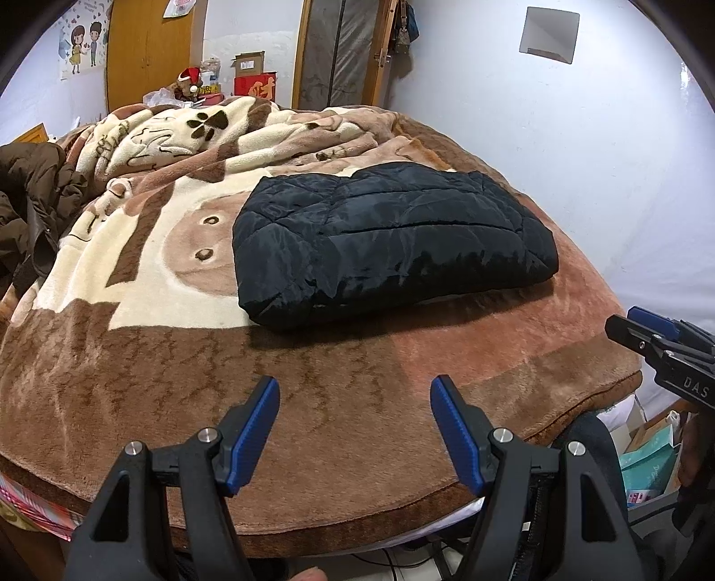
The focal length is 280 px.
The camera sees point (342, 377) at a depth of 11.1 inches.
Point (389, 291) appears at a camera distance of 11.7 inches.
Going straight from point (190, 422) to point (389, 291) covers 9.9 inches.
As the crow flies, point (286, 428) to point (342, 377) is 3.1 inches.
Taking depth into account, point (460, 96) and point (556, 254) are 68.9 inches apart.
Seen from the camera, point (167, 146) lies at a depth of 20.7 inches.
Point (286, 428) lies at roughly 9.4 inches from the camera.
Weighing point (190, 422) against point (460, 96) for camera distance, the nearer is point (190, 422).
